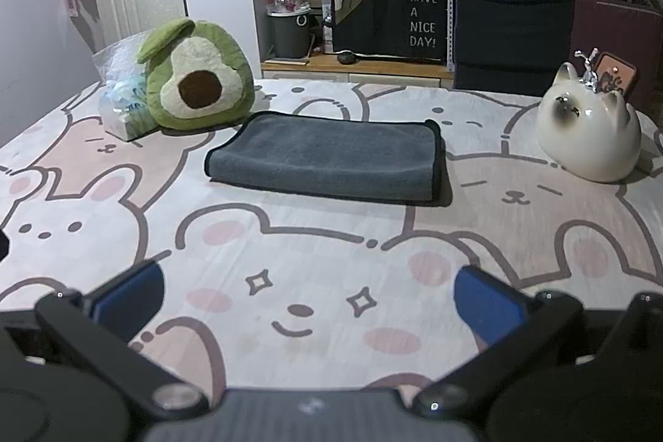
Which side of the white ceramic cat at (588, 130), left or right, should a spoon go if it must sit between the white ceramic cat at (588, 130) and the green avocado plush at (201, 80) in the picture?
Left.

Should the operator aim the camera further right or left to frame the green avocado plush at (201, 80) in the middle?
Left.

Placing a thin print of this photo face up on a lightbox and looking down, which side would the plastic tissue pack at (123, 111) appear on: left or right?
Left.

